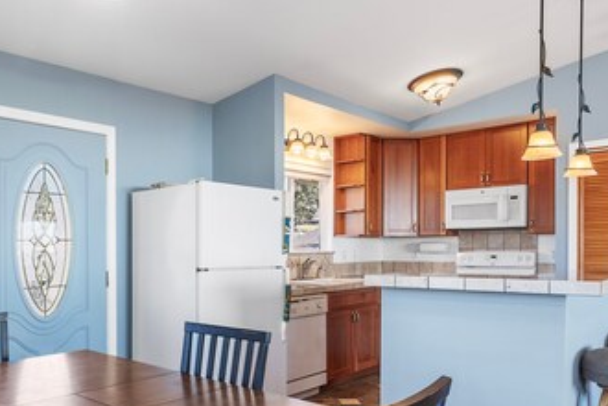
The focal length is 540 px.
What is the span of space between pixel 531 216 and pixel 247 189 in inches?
110

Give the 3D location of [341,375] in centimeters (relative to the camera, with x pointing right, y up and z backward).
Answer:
(30, -148, -457)

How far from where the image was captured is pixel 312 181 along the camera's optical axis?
542cm

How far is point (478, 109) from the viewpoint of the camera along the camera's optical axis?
5156 mm

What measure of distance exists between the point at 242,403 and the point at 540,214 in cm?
414

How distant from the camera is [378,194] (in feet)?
18.4

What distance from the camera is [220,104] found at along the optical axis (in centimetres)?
415

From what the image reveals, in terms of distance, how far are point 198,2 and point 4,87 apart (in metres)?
1.18

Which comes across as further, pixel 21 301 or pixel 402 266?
pixel 402 266

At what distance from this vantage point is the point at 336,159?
18.4ft

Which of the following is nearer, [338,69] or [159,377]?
[159,377]

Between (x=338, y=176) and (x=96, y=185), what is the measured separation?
2822mm

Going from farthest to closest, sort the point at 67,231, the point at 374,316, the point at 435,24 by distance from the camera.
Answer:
1. the point at 374,316
2. the point at 435,24
3. the point at 67,231

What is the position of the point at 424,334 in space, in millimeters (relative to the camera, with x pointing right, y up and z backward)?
(522, -597, -2479)

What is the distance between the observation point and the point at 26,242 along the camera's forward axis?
2900mm

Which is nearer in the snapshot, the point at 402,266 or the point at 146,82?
the point at 146,82

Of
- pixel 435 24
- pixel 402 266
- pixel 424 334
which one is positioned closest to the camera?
pixel 424 334

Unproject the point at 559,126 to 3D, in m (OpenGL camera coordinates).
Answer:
(2.02, 0.59, -4.90)

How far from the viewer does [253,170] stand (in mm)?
3901

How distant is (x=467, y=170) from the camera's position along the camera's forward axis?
5423mm

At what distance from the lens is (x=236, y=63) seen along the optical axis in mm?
3604

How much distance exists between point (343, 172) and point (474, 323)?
3.34 m

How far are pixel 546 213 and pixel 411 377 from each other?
9.99 ft
